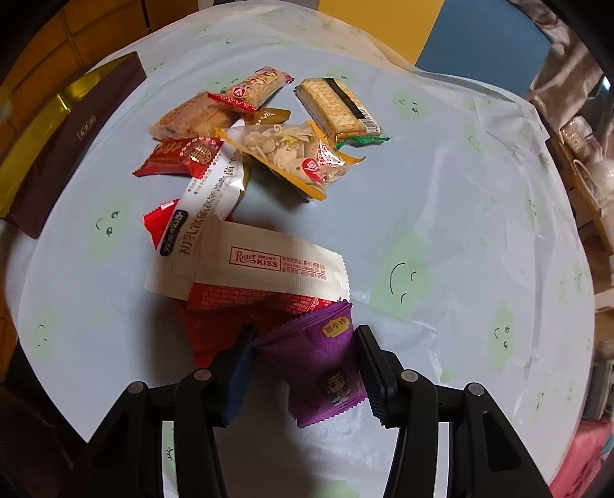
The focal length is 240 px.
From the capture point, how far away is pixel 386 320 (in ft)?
0.481

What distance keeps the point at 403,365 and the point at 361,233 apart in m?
0.097

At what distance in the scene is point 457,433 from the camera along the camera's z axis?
2.01 inches

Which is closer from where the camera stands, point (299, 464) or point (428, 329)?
point (299, 464)

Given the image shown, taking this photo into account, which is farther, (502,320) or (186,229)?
(502,320)

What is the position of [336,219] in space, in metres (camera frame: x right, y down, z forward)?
(0.022, -0.034, 0.163)

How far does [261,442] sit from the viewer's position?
11.5cm

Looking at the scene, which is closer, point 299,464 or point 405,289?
point 299,464

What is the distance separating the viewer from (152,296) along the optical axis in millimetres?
132

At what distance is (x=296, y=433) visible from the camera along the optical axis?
0.391 ft

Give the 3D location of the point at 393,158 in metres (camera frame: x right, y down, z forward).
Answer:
(0.080, -0.098, 0.187)

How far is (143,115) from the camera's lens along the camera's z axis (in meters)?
0.175

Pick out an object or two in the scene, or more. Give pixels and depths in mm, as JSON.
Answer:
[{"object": "purple packet", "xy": [326, 364], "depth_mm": 100}, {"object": "long white stick pack", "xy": [207, 203], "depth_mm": 133}, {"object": "white-and-red bar", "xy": [269, 268], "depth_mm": 114}, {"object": "red wrapper", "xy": [215, 333], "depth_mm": 117}, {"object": "seed bag", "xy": [296, 153], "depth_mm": 126}, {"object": "cracker pack", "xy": [334, 107], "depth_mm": 178}]

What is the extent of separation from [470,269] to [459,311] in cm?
4.0

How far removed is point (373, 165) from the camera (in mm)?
182

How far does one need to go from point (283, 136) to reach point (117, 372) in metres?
0.195

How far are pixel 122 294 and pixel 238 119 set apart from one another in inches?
6.32

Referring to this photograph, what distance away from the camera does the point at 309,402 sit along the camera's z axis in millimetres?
97
